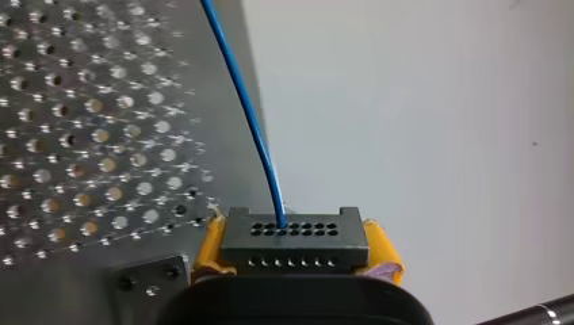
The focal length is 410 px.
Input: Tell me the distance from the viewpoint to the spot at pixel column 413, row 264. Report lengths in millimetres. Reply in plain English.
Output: Looks like 370 mm.
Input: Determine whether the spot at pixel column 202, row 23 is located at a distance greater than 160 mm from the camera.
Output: yes
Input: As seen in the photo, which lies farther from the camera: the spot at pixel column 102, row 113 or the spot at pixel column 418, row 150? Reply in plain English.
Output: The spot at pixel column 418, row 150, I'd say.
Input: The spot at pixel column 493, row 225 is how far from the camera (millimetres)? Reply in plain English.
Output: Close to 387 mm.
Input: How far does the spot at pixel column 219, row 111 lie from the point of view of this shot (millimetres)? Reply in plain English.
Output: I'd estimate 292 mm.
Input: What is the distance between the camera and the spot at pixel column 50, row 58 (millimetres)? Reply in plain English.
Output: About 264 mm from the camera.
